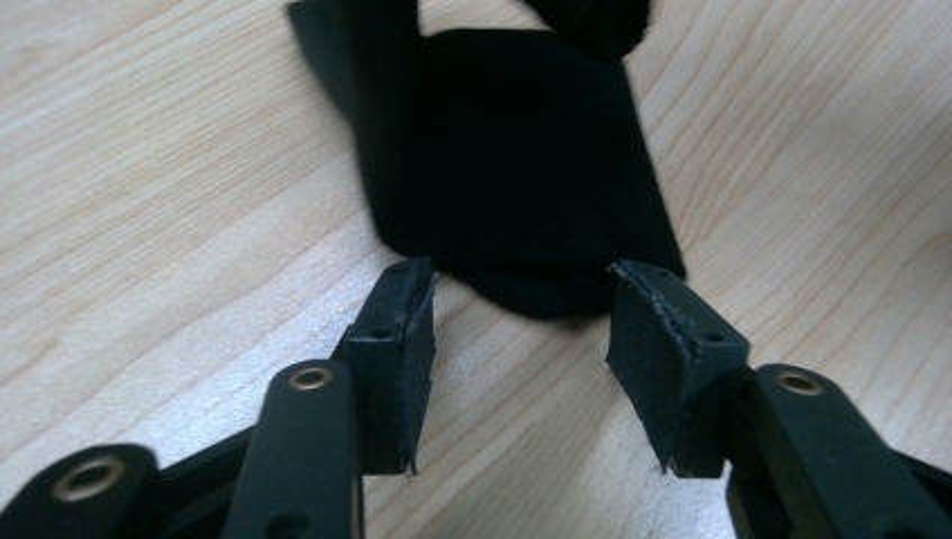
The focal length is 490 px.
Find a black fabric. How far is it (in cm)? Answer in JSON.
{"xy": [506, 174], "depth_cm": 12.0}
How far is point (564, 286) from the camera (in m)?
0.101
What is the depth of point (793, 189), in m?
0.137
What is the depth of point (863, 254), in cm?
12.8
